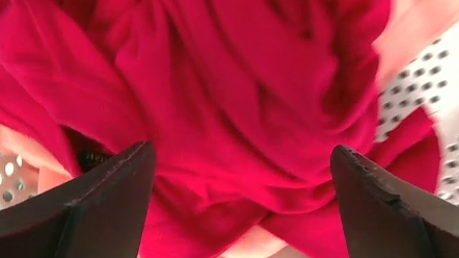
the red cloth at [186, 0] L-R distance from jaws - Left 0.9 inches
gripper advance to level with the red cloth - 2.0 inches
